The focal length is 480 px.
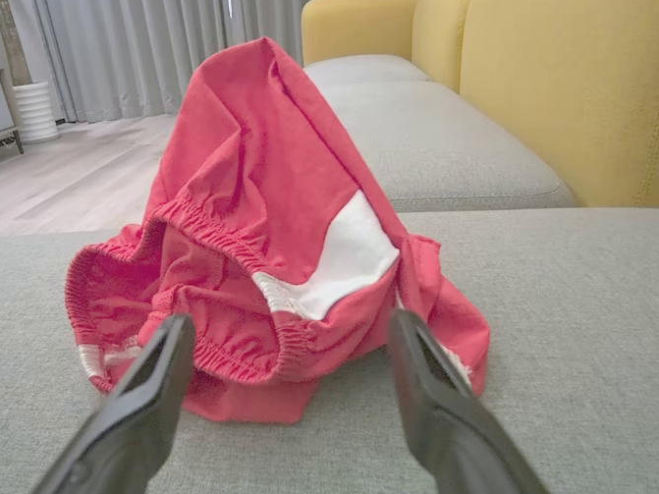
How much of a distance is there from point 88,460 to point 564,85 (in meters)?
0.866

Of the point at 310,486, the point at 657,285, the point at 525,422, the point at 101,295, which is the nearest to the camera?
the point at 310,486

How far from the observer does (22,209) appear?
1.857 m

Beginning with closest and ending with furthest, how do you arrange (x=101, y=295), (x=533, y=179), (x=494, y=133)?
(x=101, y=295)
(x=533, y=179)
(x=494, y=133)

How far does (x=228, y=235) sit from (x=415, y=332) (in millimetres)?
151

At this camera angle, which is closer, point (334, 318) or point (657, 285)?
point (334, 318)

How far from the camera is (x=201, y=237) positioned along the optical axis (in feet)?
0.742

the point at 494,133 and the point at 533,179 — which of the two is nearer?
the point at 533,179

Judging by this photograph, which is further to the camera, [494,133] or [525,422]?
[494,133]

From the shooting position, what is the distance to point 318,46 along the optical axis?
2817 millimetres

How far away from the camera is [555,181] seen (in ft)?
2.268

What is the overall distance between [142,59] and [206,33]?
21.33 inches

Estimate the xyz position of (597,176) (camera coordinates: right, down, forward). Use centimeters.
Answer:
(35.1, -9.1, 67.5)

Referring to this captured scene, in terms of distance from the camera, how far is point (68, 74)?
147.66 inches

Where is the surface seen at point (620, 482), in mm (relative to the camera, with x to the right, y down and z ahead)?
(119, 96, 198)

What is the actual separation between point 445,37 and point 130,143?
1.958 m

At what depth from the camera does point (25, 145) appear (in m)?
3.129

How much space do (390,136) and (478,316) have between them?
0.620m

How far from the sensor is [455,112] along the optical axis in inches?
41.16

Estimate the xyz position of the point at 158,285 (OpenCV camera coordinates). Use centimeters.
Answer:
(-9.3, 2.1, 25.4)

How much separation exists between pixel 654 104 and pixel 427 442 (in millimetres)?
641

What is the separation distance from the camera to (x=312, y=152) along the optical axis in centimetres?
25.0

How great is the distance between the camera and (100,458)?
0.066 metres
